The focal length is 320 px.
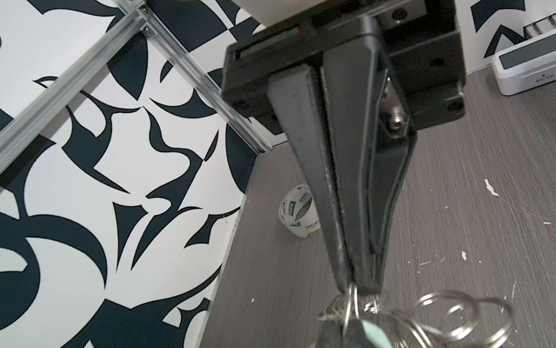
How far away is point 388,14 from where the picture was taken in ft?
0.374

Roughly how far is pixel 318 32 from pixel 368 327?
0.099m

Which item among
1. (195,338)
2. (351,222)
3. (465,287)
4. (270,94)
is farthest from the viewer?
(195,338)

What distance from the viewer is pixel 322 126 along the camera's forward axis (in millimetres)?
114

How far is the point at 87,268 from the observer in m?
0.585

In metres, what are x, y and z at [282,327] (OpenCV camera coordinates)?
(0.013, 0.237, 0.549)

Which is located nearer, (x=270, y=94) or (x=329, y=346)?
(x=329, y=346)

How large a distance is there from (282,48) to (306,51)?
1.4 cm

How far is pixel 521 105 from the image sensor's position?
1.578 feet

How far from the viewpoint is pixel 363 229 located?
0.339 feet

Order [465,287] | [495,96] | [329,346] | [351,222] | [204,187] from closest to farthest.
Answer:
[329,346]
[351,222]
[465,287]
[495,96]
[204,187]

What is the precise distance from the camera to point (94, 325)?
0.571 metres

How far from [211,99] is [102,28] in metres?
0.263

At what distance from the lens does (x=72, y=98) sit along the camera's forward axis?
2.043ft

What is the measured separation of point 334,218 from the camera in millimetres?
108

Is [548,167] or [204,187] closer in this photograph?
[548,167]

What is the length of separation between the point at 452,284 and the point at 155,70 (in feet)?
2.368

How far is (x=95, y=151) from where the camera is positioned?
2.086ft

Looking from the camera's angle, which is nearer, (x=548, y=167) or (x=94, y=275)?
(x=548, y=167)

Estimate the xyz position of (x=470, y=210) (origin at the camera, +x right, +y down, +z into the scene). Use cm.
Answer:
(29.6, 5.3, 44.2)

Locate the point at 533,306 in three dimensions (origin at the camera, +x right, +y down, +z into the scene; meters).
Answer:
(0.302, 0.147, 0.332)

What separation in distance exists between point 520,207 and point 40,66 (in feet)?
2.544

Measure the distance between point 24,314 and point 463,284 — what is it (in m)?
0.597
